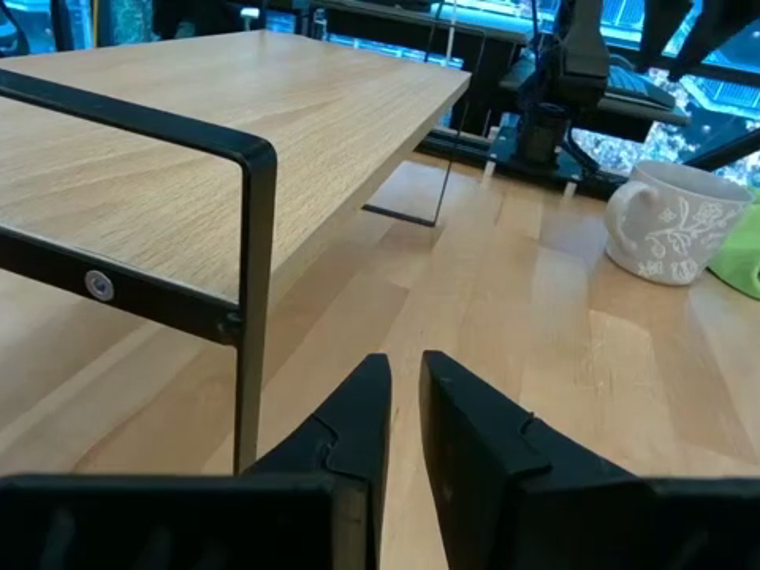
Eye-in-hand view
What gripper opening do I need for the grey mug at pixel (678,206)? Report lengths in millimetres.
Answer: Roughly 104 millimetres
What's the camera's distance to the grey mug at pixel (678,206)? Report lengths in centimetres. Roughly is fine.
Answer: Roughly 46 centimetres
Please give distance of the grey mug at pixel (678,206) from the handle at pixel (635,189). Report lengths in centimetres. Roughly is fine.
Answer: Roughly 4 centimetres
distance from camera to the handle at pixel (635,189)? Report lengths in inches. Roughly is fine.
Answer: Roughly 19 inches
